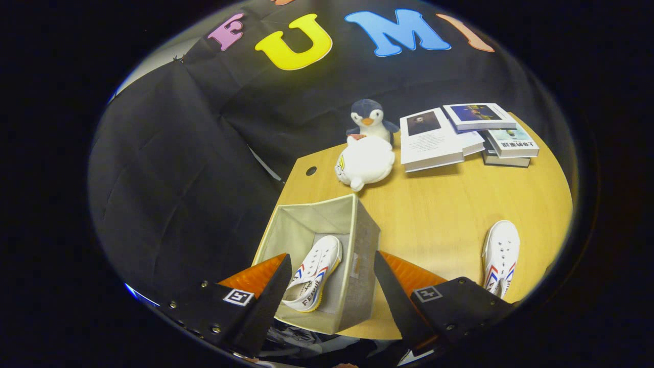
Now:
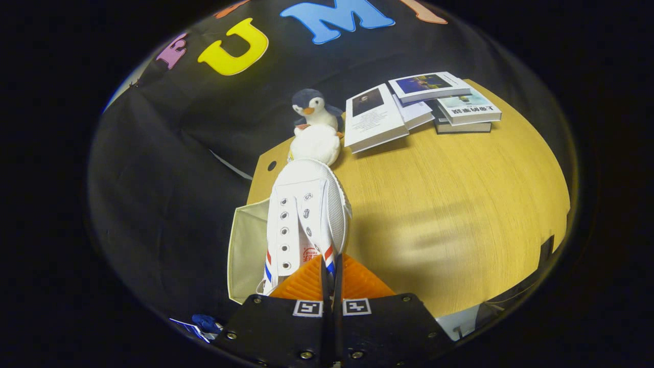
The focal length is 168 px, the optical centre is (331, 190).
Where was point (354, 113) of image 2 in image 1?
[410, 132]
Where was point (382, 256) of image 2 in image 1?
hidden
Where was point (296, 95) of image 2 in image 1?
[357, 103]
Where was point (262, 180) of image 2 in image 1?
[298, 183]
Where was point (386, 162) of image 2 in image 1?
[437, 185]
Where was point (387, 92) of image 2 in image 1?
[443, 117]
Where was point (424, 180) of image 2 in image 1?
[471, 207]
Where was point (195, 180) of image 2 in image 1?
[224, 169]
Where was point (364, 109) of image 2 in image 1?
[420, 130]
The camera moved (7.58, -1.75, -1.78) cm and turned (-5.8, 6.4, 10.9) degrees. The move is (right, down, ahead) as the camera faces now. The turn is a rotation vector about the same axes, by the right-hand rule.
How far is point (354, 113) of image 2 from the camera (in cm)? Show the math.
Same point in image 1: (410, 132)
Lens distortion: too large to triangulate
Depth ≈ 46.1 cm
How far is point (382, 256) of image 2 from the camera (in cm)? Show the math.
Same point in image 1: hidden, so can't triangulate
Depth ≈ 30.9 cm
